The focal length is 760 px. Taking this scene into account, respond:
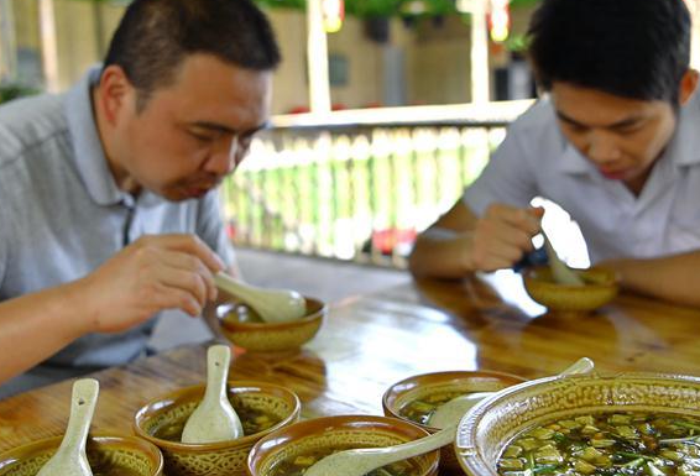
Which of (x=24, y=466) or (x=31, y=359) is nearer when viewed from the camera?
(x=24, y=466)

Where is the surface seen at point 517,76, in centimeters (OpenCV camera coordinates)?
(356, -345, 1617)

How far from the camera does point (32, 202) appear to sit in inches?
63.0

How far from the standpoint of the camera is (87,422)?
0.89 m

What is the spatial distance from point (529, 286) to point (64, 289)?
3.05 feet

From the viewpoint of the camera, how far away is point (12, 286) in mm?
1609

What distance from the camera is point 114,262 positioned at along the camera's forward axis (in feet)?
3.97

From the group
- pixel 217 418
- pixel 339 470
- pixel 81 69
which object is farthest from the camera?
pixel 81 69

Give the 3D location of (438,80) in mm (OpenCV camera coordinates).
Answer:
(1946, -3460, 16728)

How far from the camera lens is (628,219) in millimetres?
2020

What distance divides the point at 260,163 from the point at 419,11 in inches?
401

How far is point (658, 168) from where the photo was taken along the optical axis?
1.94 meters

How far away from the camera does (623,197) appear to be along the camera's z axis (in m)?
2.00

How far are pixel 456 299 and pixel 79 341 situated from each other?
855 millimetres

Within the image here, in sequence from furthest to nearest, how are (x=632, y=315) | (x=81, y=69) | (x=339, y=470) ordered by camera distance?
(x=81, y=69)
(x=632, y=315)
(x=339, y=470)

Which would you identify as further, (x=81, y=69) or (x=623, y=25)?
(x=81, y=69)

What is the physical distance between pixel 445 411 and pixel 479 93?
38.3 ft

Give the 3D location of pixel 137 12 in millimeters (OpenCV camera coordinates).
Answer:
(-438, -464, 1558)

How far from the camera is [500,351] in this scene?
1.40m

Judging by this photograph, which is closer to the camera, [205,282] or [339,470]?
[339,470]

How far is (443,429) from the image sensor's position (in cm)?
84

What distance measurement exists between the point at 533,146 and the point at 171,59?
1.12m

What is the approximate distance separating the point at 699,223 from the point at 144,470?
64.4 inches
